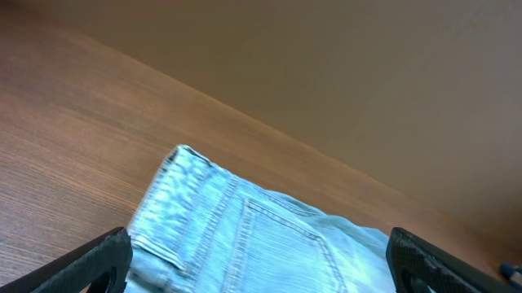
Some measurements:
**Question:** tcp to the denim along the approach axis, how far
**Answer:** 16.4 centimeters

**Question:** tcp to the pocket at (283, 261) along the approach axis, how far
**Answer:** 15.7 centimeters

**Question:** Please report the left/right offset of the pocket at (283, 261) from the gripper.
**Answer:** 2.7 centimeters right

**Question:** In the wrist camera's image, what's the vertical gap between the pocket at (283, 261) and the gripper's pointing direction?
**Answer:** 19.5 centimeters down

